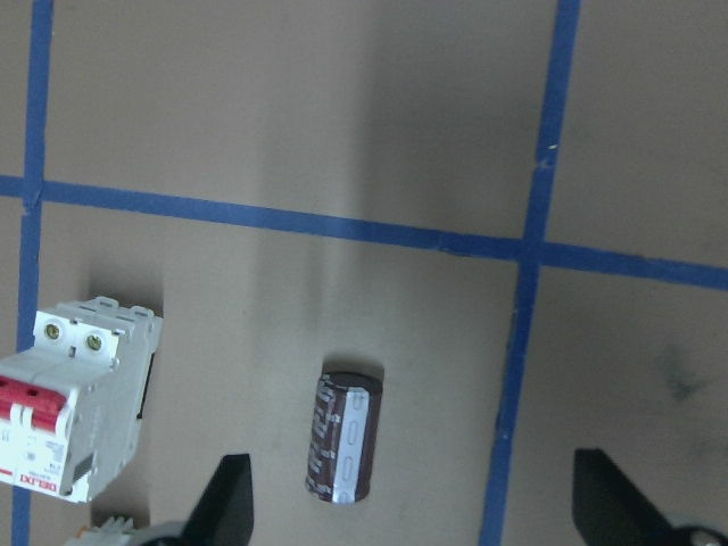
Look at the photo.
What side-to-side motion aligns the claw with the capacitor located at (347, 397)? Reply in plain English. It comes to 0.8 in to the left.
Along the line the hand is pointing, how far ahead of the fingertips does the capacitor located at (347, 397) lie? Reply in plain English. 2.6 in ahead.
